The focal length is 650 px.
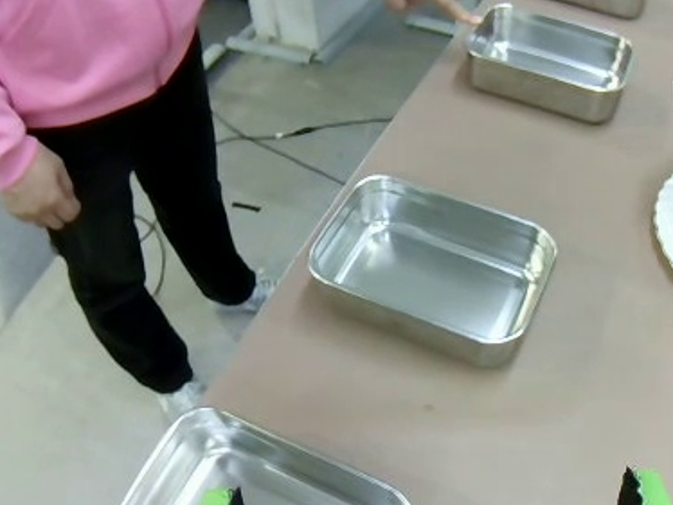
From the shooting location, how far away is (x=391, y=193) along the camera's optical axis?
0.57 m

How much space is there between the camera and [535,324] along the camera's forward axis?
1.743 feet

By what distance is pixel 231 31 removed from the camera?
8.227 ft

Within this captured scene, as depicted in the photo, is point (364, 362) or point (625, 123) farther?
point (625, 123)

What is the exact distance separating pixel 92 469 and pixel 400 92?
1513 millimetres

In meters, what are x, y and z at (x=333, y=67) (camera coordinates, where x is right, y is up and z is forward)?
(-0.016, 0.667, 2.289)

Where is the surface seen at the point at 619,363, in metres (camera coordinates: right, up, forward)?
(0.235, -0.089, 0.501)

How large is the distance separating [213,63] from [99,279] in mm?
1490

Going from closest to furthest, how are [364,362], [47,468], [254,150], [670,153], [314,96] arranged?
1. [364,362]
2. [670,153]
3. [47,468]
4. [254,150]
5. [314,96]

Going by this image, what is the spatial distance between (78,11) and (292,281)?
1.387ft

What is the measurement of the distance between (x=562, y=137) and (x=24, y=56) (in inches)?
24.53

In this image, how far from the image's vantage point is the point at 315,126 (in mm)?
2094

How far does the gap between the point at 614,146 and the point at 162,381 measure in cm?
111.4

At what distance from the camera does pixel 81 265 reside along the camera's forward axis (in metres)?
1.08

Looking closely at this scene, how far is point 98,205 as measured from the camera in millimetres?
988

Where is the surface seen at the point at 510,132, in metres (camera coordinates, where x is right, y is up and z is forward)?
(0.186, 0.134, 0.686)

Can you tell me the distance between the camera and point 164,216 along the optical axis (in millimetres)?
1277

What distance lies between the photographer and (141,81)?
0.85 m

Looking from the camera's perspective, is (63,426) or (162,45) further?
(63,426)

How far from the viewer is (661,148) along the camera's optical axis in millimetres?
658

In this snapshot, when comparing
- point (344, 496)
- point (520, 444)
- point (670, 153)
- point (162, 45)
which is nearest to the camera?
point (344, 496)

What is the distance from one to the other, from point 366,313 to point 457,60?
398mm
